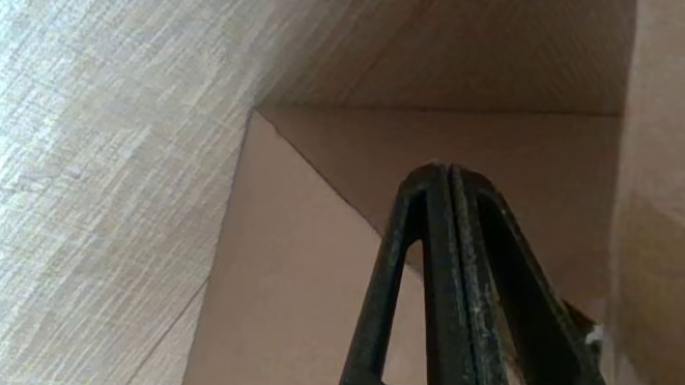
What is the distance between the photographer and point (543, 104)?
0.975 ft

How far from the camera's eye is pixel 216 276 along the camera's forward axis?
9.39 inches

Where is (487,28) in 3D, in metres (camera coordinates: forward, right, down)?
(0.256, 0.055, -0.063)

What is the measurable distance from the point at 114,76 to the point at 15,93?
2.5 centimetres

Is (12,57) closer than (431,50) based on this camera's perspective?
Yes

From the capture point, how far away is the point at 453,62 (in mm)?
256

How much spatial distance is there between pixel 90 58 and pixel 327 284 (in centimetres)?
8.6

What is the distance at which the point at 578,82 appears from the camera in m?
0.304

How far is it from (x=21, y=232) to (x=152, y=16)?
73mm

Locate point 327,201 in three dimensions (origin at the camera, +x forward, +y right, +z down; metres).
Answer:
(0.175, -0.004, 0.002)

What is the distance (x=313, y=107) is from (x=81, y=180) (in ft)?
0.251

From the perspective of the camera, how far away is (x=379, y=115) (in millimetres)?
237

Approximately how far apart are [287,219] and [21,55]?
79mm

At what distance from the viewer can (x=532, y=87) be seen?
11.33 inches

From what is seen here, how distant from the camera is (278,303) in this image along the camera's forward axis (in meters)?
0.194

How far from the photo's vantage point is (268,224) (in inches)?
8.01

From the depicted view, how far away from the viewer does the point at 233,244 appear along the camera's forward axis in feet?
0.738

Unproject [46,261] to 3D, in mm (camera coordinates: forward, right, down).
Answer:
(207, -89, 21)

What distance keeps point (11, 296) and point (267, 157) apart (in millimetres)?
87
